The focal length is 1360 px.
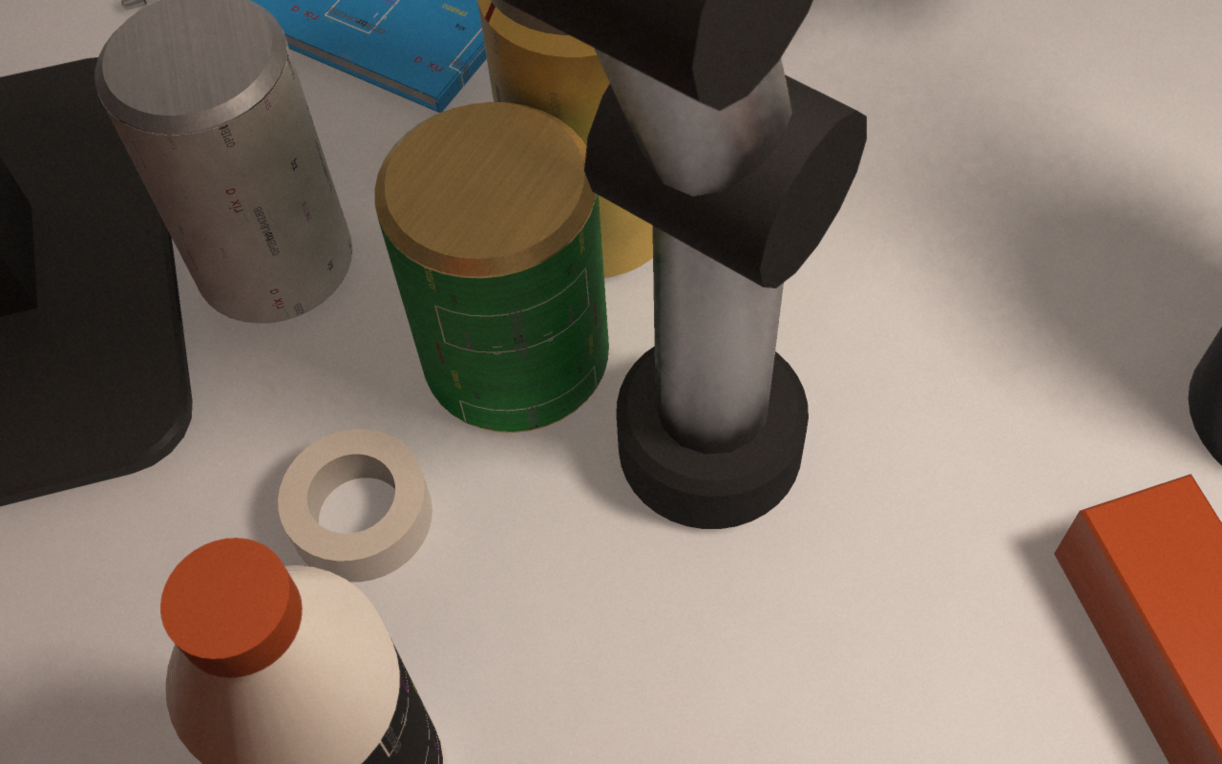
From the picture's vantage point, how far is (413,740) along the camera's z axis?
0.393 meters

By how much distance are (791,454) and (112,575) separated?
0.251 metres

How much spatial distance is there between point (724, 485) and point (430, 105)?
245 millimetres

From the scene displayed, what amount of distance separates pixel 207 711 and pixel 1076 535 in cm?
29.1

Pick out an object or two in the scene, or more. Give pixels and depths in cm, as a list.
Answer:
- can [498,263]: 42.9 cm

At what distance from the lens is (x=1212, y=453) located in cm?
50.4

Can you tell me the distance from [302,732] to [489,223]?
17.4 cm

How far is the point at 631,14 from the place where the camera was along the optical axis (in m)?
0.252

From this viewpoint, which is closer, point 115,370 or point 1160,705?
point 1160,705

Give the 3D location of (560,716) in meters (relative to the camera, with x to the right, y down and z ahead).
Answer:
(-0.017, 0.114, 0.463)

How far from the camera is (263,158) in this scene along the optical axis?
0.474 m

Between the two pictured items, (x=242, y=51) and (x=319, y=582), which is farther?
(x=242, y=51)

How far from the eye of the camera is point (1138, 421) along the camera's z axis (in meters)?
0.514

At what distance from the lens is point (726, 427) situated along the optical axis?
459mm

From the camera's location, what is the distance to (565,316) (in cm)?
46.6

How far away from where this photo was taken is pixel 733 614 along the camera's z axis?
1.575ft

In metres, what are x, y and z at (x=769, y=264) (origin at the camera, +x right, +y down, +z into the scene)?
(0.041, -0.031, 0.354)

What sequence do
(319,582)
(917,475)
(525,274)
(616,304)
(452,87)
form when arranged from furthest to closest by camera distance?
(452,87) > (616,304) > (917,475) > (525,274) > (319,582)
